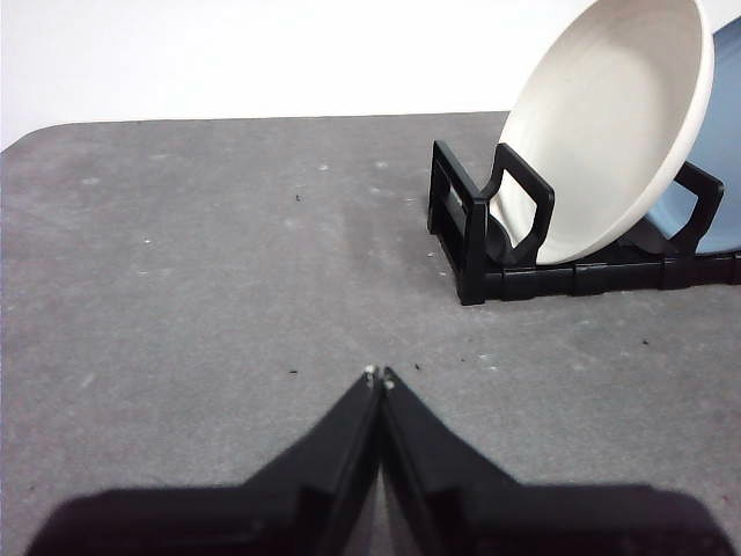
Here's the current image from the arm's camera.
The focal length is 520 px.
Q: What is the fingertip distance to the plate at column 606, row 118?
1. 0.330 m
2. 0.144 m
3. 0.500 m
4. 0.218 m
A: 1
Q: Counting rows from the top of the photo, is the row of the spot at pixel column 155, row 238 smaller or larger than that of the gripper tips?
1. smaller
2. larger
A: 1
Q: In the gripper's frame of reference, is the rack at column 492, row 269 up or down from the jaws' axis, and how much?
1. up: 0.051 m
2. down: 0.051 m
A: 2
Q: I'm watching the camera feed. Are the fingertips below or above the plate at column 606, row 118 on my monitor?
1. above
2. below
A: 2
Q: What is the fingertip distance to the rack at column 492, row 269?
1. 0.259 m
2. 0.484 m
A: 1
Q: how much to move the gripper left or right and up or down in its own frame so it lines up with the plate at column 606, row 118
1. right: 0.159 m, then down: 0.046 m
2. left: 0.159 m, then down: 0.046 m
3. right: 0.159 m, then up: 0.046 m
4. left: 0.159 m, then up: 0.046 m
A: 3
